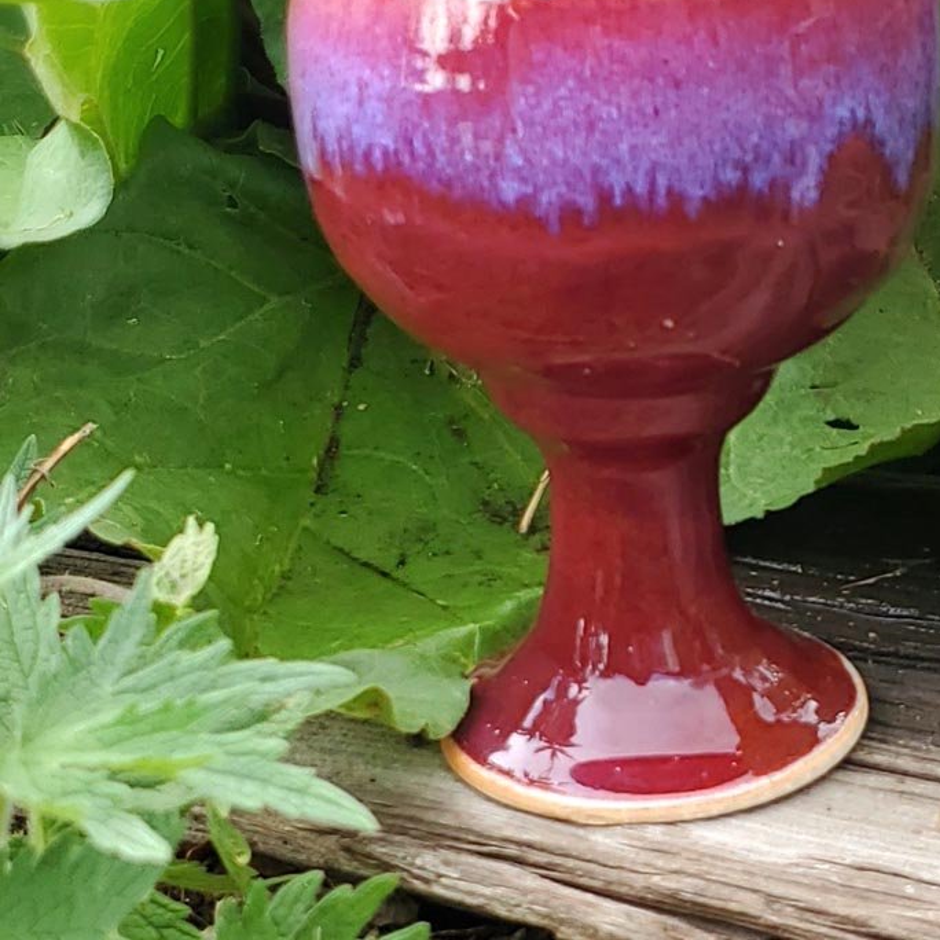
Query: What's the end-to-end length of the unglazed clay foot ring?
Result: Approx. 0.058 m
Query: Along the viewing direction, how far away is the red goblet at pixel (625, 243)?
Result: Approx. 0.399 m
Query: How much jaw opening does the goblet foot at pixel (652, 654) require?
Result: Approx. 0.062 m
